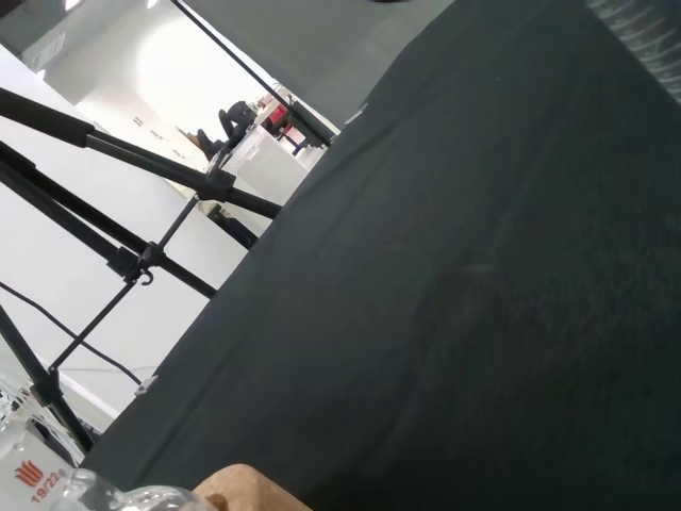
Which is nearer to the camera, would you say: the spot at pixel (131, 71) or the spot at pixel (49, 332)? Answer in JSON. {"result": "spot at pixel (49, 332)"}
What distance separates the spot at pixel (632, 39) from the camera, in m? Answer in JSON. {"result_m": 0.28}
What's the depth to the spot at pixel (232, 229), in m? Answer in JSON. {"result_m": 3.25}
